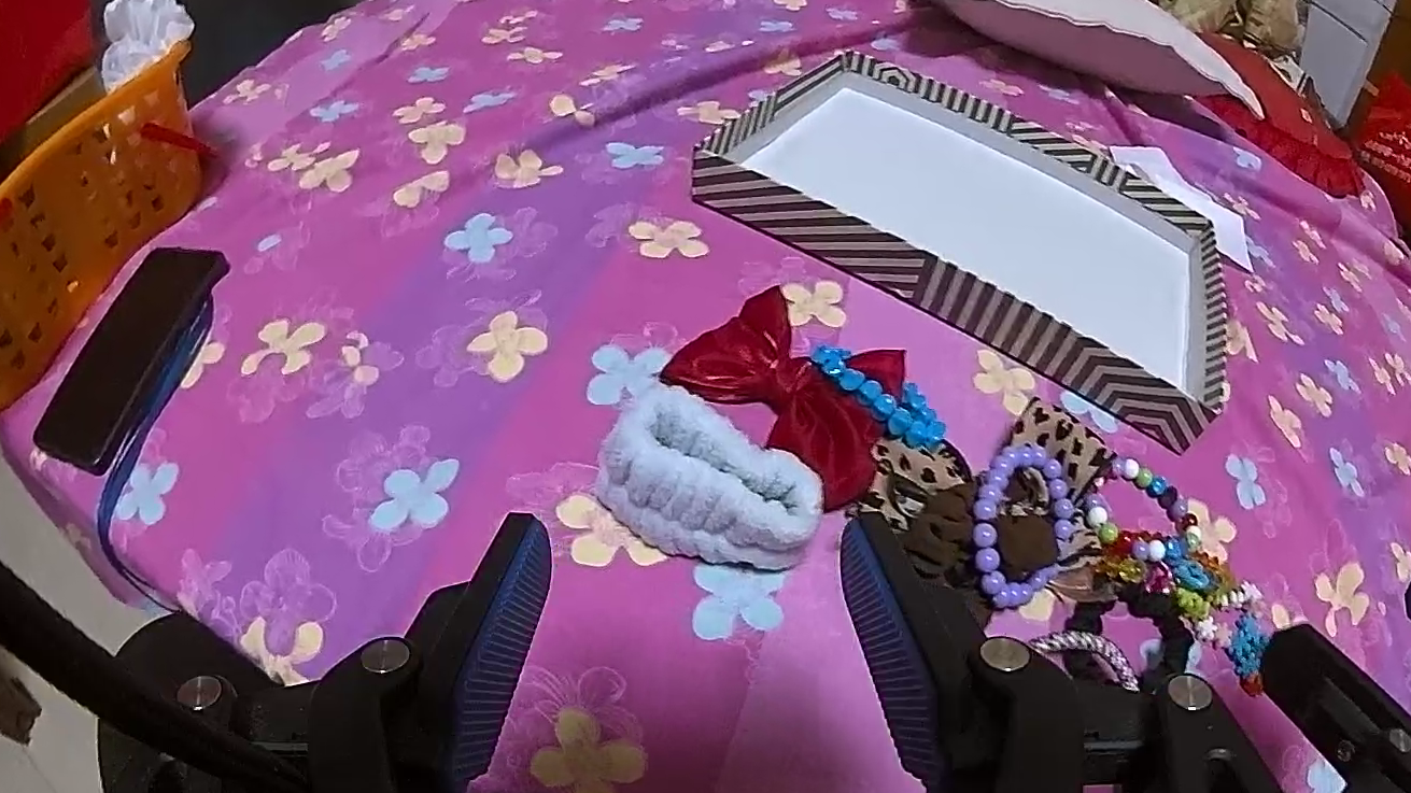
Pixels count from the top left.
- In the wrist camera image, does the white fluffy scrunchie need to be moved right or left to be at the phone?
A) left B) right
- A
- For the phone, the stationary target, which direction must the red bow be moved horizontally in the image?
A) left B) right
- A
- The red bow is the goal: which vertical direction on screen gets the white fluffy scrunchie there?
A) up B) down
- A
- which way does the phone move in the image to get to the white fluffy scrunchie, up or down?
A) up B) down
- B
